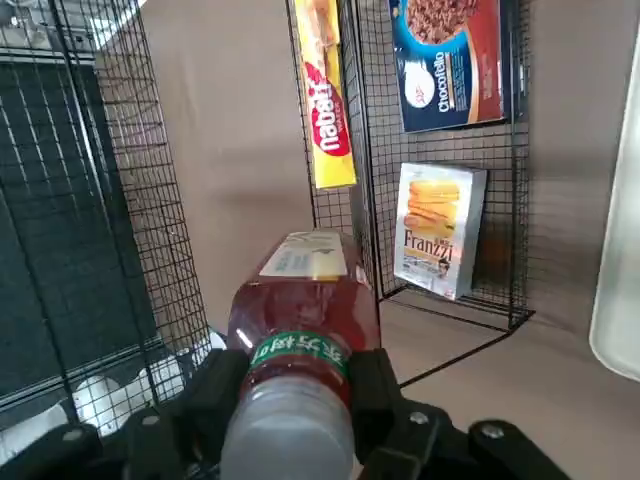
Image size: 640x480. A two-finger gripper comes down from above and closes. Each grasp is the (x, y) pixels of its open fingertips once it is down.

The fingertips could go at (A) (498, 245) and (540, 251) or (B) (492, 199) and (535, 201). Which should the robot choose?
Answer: A

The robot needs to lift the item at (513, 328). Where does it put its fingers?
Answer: [[501, 259], [534, 269]]

